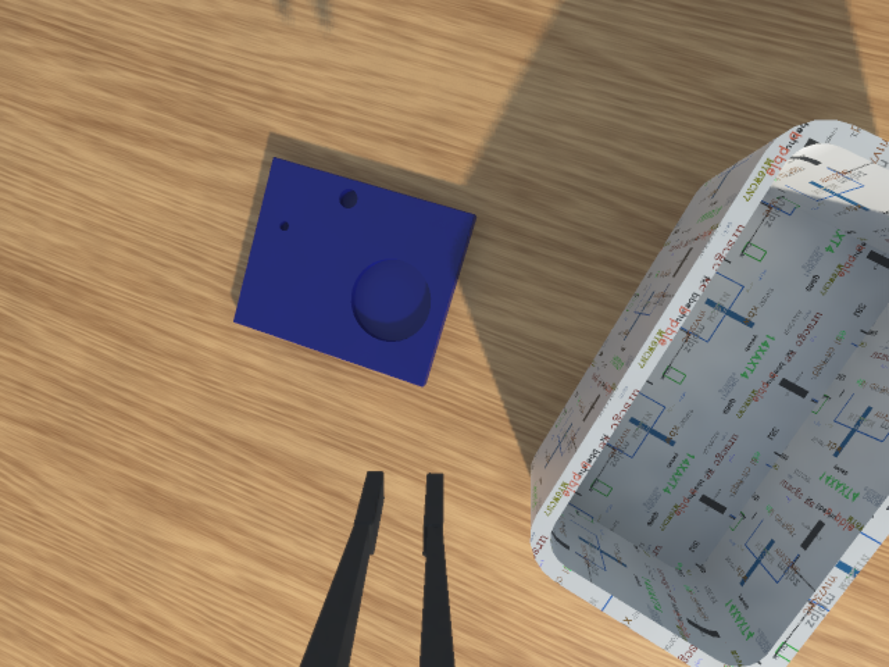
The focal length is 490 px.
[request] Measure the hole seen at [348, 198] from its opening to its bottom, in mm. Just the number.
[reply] 6
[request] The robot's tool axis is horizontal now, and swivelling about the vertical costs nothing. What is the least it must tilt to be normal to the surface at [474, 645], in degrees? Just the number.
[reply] 90
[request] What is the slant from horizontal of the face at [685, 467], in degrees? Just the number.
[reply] 0
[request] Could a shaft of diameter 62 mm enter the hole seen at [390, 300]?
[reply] no
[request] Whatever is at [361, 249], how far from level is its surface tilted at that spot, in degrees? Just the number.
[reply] 0
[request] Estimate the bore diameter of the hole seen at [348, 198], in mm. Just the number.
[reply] 10
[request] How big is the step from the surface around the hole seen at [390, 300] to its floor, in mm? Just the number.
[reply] 6
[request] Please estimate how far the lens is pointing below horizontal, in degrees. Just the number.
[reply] 79
